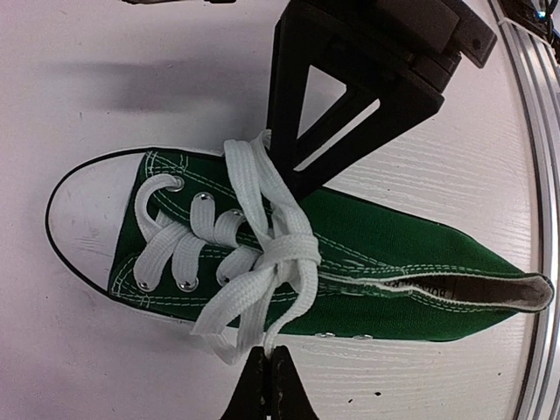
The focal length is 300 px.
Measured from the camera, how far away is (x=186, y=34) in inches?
7.88

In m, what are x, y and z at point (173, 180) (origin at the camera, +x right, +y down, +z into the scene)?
(-0.045, -0.011, 0.131)

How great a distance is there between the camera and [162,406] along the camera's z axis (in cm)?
14.1

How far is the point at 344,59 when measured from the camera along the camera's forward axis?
0.094m

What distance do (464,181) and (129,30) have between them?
289 mm

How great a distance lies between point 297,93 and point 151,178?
0.243 ft

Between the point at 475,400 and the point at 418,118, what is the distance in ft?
0.662

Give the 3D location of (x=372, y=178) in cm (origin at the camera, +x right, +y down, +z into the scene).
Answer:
(6.3, -1.7, 18.0)

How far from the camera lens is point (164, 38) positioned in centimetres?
19.9

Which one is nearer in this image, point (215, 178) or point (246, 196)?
point (246, 196)

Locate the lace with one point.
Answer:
[289,252]

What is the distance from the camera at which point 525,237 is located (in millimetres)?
178

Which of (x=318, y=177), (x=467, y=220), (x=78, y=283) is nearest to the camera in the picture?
(x=318, y=177)

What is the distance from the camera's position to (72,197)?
0.407ft

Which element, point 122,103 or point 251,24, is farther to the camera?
point 251,24

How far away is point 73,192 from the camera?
4.91 inches

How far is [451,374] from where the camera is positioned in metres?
0.152

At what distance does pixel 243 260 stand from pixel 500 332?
0.198 meters
